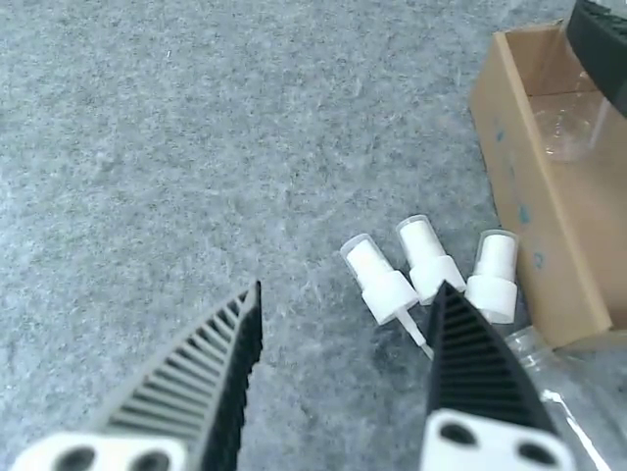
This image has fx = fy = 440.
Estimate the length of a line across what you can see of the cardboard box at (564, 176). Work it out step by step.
Physical size ≈ 15.0 cm
Edges: (526, 28), (608, 344)
Size in the image = √((608 - 526)² + (344 - 28)²) = 326 px
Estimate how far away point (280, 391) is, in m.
0.202
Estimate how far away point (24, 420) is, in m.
0.203
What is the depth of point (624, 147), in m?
0.236
